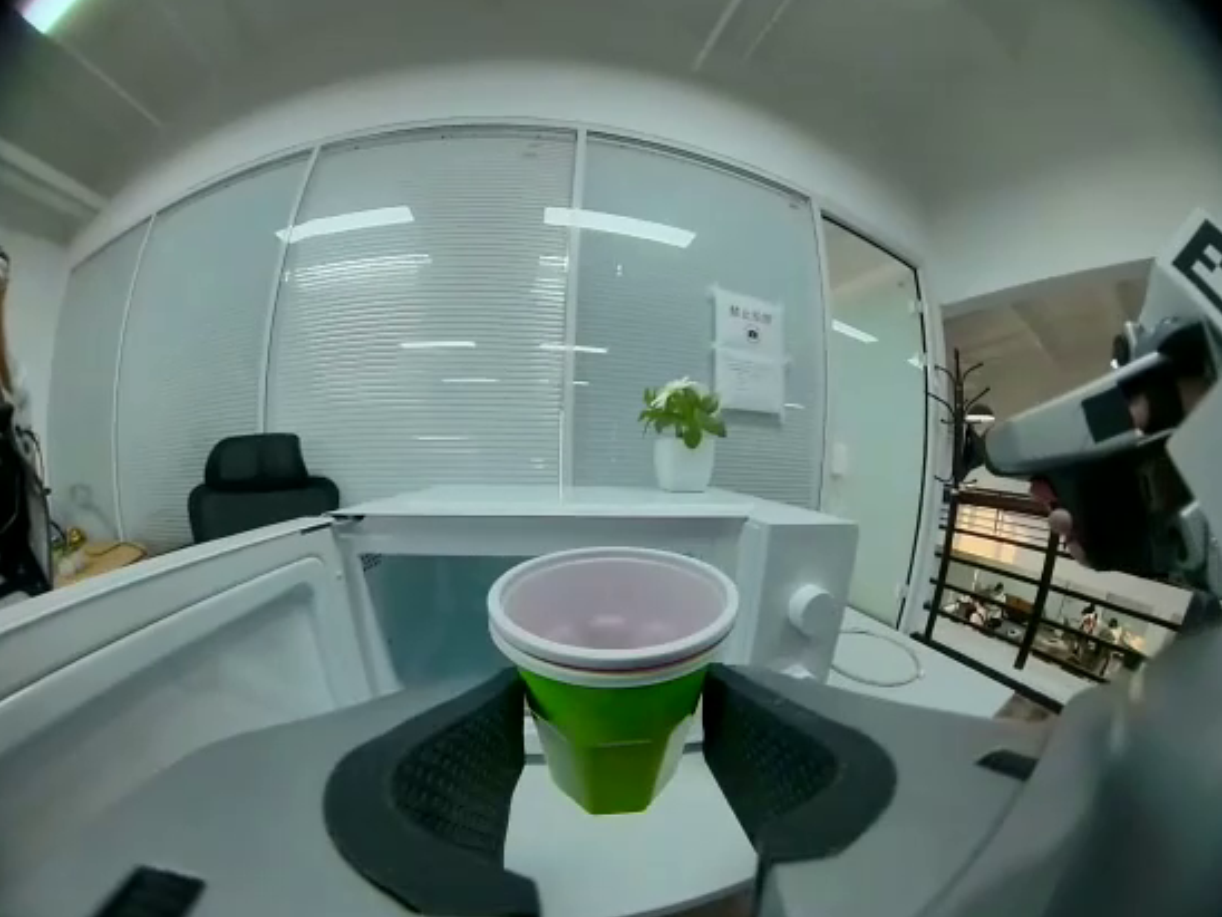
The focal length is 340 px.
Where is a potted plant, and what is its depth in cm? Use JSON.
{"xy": [683, 409], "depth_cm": 40.4}
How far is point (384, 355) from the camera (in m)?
0.963
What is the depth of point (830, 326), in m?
1.327
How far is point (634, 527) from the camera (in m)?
0.265
